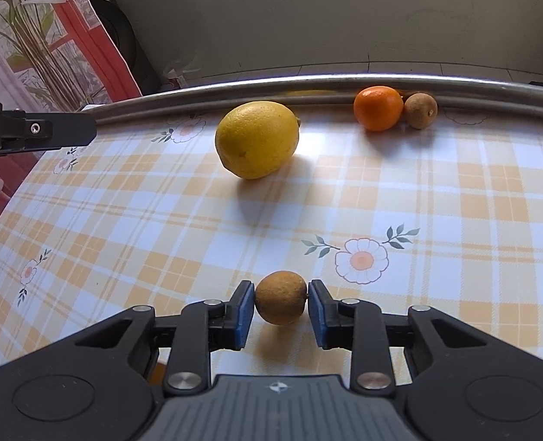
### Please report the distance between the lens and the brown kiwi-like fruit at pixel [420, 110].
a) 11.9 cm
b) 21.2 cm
b)

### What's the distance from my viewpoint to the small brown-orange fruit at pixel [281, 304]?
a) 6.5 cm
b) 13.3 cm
b)

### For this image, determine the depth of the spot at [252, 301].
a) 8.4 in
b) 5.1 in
b)

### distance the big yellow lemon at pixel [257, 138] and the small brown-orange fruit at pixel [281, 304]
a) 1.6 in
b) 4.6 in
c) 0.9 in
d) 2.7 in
b)

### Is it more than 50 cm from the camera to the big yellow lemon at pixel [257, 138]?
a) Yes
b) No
b)

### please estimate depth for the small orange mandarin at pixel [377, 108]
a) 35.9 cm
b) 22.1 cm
b)

